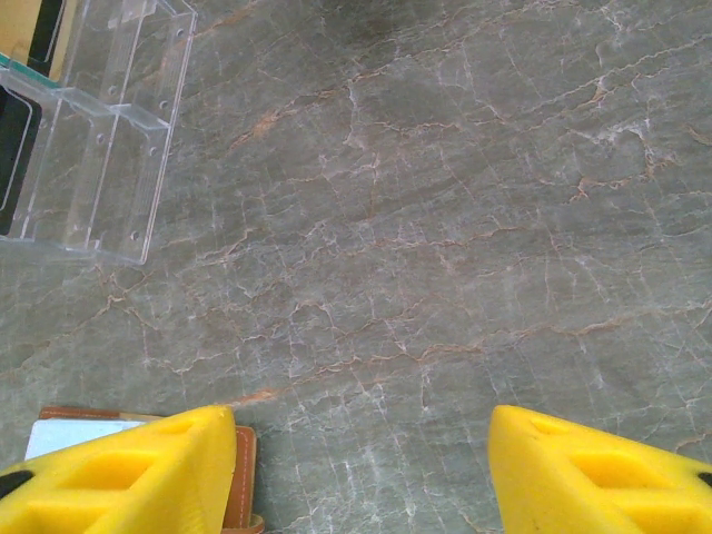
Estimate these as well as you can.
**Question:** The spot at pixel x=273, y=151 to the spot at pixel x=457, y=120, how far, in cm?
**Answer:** 11.5

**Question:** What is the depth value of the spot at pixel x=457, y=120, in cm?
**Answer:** 24.3

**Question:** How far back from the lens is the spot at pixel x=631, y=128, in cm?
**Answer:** 21.4

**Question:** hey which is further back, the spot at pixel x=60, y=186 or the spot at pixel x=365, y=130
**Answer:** spot at pixel x=60, y=186

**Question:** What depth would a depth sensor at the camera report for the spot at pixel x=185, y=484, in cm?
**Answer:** 6.9

